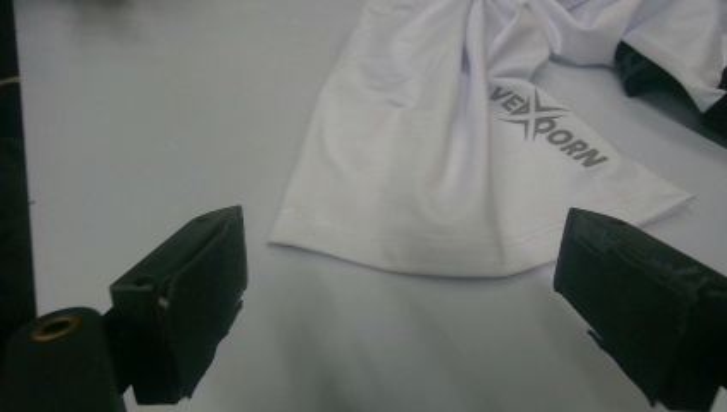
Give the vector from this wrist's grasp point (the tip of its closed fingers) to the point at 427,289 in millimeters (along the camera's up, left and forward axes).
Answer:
(-26, -16, 31)

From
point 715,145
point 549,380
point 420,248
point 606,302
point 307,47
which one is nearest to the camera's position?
point 606,302

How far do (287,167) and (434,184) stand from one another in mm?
73

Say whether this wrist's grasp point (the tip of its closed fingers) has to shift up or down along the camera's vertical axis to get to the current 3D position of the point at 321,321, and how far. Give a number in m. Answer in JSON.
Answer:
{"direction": "down", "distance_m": 0.036}

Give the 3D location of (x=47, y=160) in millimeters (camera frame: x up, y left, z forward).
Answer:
(24, 166, 194)

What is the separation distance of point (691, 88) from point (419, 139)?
14.0cm

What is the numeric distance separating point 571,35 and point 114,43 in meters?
0.316

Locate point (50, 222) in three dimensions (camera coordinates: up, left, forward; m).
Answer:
(-0.008, 0.143, 0.169)

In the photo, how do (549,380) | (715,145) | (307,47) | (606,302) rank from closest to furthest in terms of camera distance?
1. (606,302)
2. (549,380)
3. (715,145)
4. (307,47)

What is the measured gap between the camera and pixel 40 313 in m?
0.140

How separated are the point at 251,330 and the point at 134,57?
0.740 ft

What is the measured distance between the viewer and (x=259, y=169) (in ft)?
0.610

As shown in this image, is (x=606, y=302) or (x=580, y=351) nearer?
(x=606, y=302)

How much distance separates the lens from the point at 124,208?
17.3 cm

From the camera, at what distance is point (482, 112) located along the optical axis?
0.187 m

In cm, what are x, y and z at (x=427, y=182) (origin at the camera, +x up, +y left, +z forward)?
(1.1, -3.0, 17.5)

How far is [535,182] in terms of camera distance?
17.3 centimetres

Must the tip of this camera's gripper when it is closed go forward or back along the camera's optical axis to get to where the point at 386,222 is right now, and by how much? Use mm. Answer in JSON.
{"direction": "forward", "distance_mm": 51}

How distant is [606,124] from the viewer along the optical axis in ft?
0.657

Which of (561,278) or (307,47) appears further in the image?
(307,47)

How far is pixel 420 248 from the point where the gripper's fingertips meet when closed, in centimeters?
4.6

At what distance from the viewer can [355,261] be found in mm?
152

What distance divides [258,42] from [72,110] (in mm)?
124

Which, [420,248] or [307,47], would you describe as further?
[307,47]

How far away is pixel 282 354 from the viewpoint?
0.130 meters

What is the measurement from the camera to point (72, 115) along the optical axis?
0.218 metres
